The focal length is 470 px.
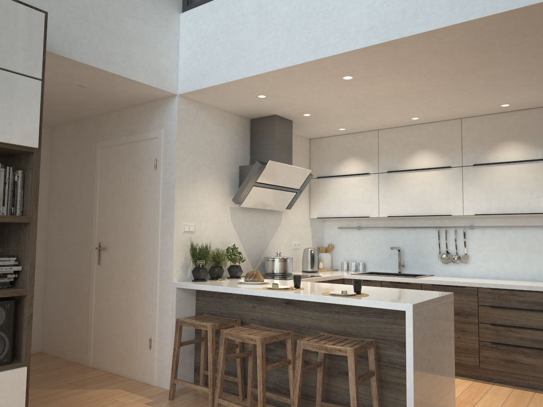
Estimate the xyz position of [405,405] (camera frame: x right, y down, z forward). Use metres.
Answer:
(0.81, 1.22, 2.84)

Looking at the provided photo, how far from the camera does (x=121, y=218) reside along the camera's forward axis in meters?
4.27

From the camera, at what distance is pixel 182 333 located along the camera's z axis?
3.82 metres

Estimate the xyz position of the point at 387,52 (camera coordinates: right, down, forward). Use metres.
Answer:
(0.74, -0.96, 2.99)

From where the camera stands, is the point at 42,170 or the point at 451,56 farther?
the point at 42,170

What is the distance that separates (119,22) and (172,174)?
1.21 m

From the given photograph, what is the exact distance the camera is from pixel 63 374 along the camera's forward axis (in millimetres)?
4130

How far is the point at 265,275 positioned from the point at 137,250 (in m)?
1.21

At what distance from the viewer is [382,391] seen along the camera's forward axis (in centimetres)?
293

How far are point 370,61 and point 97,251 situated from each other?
3.01m

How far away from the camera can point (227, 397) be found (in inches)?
141

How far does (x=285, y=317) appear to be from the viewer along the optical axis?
134 inches

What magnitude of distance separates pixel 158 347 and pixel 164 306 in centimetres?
34

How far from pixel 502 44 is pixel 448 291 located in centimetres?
227

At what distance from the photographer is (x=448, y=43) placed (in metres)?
2.84

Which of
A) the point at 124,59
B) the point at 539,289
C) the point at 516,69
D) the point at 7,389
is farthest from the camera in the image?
the point at 539,289

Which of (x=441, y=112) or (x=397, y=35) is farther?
(x=441, y=112)

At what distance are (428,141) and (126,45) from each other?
2.99 meters

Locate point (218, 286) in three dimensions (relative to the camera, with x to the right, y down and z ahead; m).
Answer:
(-0.39, 0.62, 3.51)

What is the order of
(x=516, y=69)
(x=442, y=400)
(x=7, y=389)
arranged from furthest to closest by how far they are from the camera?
(x=516, y=69)
(x=442, y=400)
(x=7, y=389)

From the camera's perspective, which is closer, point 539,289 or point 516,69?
point 516,69

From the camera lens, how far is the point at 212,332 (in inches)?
131

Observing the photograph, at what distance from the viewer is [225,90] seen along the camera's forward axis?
12.5ft
